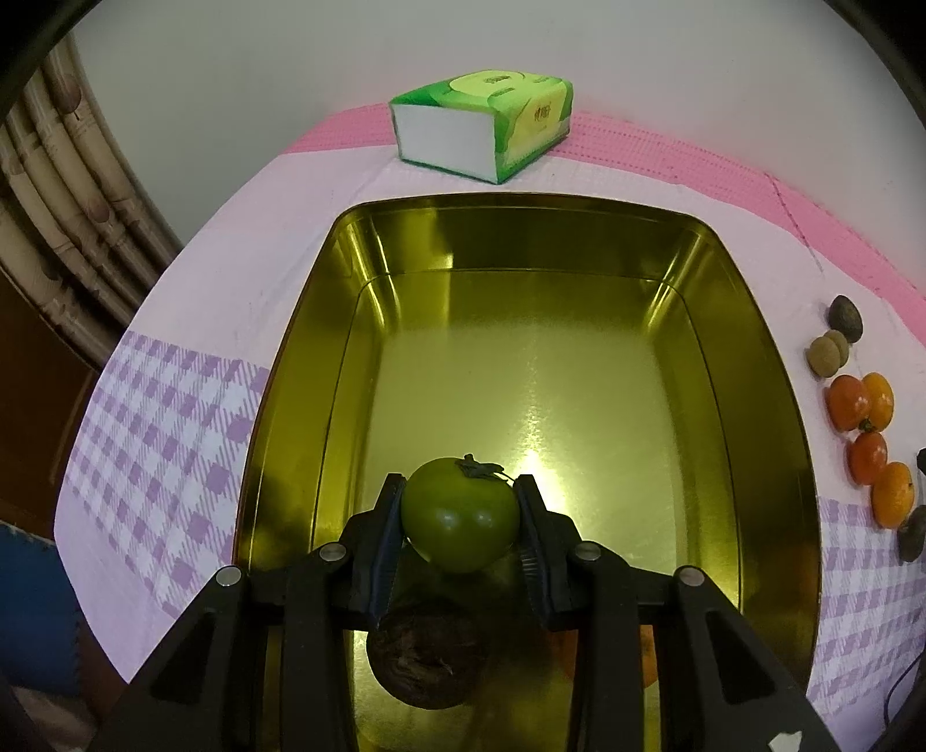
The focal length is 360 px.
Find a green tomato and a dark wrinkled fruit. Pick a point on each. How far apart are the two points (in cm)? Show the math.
Green tomato: at (460, 518), depth ≈ 9.3 cm
Dark wrinkled fruit: at (426, 660), depth ≈ 8.0 cm
Offset in the image plane ≈ 4.3 cm
Depth offset = 9.3 - 8.0 = 1.3 cm
Straight-line distance = sqrt(offset in the image plane^2 + depth offset^2) = sqrt(4.3^2 + 1.3^2) = 4.5 cm
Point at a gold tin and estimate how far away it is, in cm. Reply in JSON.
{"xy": [521, 243], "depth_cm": 15.7}
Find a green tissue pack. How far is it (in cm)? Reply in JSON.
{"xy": [484, 125], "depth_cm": 18.3}
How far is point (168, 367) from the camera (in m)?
0.170
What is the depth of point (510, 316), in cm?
16.2
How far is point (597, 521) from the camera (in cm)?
12.0
